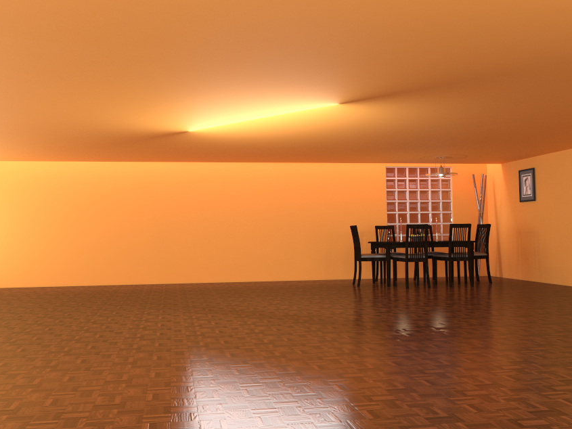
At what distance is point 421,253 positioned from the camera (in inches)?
334

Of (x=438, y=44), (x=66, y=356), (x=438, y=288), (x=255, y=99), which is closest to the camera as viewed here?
(x=438, y=44)

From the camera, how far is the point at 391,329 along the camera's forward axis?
440 cm

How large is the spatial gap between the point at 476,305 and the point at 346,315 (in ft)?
4.69

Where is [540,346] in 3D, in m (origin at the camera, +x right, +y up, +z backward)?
(1.53, -0.80, -3.70)

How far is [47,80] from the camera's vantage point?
12.6ft

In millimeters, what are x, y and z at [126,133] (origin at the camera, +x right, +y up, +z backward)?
(-1579, 803, -5891)

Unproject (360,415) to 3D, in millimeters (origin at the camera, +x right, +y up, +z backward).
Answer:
(286, -772, -2336)

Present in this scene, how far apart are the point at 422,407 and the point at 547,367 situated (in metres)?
1.08

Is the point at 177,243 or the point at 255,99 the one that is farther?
the point at 177,243

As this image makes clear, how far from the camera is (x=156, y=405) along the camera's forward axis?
2.47 meters

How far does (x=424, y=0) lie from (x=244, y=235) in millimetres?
6452

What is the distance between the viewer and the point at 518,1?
2.68 metres

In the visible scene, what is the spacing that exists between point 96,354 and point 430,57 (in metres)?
2.63

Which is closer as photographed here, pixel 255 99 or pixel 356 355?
pixel 356 355

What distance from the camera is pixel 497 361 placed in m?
3.28

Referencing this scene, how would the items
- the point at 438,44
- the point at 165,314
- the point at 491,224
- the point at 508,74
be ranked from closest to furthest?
the point at 438,44
the point at 508,74
the point at 165,314
the point at 491,224

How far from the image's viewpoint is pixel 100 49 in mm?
3203

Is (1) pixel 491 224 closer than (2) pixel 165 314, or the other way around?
(2) pixel 165 314

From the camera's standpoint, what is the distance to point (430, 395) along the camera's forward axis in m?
2.61

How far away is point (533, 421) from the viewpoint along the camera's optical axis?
2252 mm

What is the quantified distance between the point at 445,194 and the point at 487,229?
1327 millimetres

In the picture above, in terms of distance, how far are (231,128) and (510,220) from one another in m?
5.12
